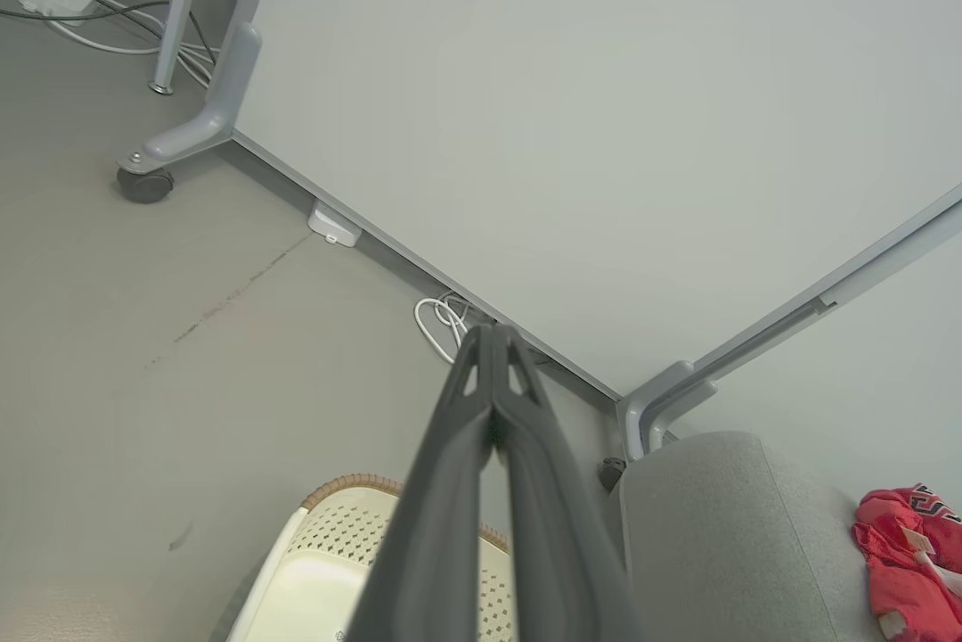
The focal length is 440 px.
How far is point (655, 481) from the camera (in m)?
0.639
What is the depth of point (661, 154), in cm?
65.5
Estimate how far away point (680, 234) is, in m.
0.723
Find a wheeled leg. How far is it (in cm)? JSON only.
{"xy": [208, 127], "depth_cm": 66.7}
